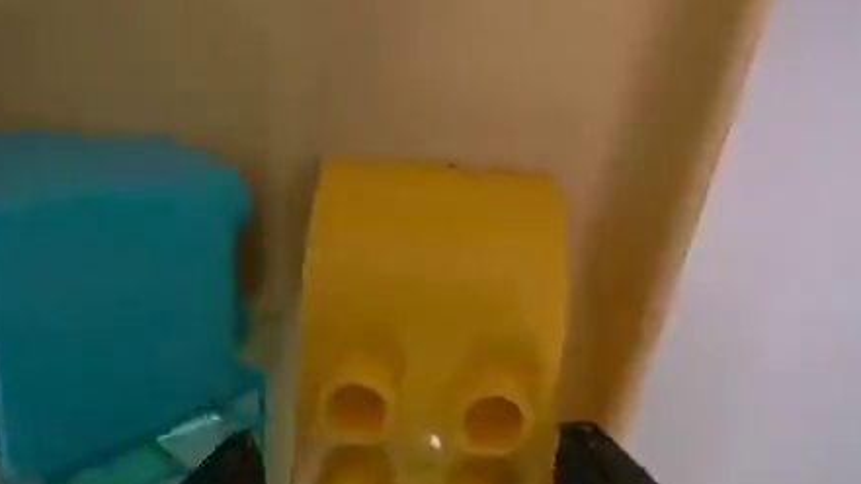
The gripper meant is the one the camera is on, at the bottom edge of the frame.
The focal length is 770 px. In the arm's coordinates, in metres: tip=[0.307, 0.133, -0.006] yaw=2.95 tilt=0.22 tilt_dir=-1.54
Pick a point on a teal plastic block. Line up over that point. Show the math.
Teal plastic block: at (114, 285)
Going straight down, the gripper lands at: (415, 463)
Gap right in the image ≈ -0.035 m
Gap up in the image ≈ 0.026 m
Image right, in the arm's axes = (cos(yaw), sin(yaw)) = (cos(2.95), sin(2.95)) = (-0.982, 0.190)
Image up, in the arm's axes = (-sin(yaw), cos(yaw)) = (-0.190, -0.982)
Move = gap right * image right + gap up * image up = -0.035 * (-0.982, 0.190) + 0.026 * (-0.190, -0.982) = (0.029, -0.032) m
Goal = tip + move = (0.307, 0.133) + (0.029, -0.032) = (0.336, 0.101) m
Length of the move = sqrt(0.029^2 + (-0.032)^2) = 0.043 m
Lined up before moving (within 0.02 m)? 0.043 >= 0.02, so no
